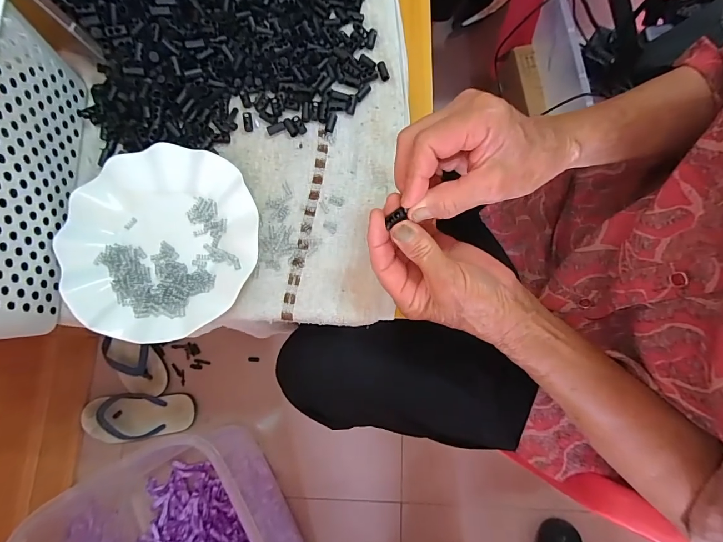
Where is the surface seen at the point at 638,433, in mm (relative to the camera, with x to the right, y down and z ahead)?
(206, 121, 281)

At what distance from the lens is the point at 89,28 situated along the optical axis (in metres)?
0.342

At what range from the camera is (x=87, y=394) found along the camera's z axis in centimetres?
82.1

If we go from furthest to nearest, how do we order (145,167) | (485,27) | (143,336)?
(485,27) > (145,167) > (143,336)

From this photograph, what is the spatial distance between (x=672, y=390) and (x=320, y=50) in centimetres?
43.7

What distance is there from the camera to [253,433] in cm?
80.5

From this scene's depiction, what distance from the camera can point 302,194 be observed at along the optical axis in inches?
14.82

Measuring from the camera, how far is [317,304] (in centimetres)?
35.4

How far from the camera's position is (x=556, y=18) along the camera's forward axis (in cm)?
65.5

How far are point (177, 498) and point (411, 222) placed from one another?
796 mm

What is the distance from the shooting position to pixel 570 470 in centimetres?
35.6

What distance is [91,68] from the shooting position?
39.6 cm

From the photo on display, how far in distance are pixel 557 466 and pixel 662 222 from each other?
24.1cm

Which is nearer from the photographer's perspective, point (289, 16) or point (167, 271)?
point (167, 271)

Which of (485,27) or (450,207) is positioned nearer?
(450,207)

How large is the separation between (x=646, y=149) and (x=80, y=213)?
0.511m

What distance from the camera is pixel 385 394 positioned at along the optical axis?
38.6 cm

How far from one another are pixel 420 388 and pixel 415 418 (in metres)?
0.035

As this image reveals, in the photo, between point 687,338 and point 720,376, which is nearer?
point 720,376

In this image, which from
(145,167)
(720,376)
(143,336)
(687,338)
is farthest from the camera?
(145,167)

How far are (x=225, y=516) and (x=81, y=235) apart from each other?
620mm

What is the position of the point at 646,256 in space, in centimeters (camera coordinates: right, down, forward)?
(22.5, -1.2, 29.7)

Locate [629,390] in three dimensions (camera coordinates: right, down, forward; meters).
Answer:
(0.207, 0.092, 0.291)
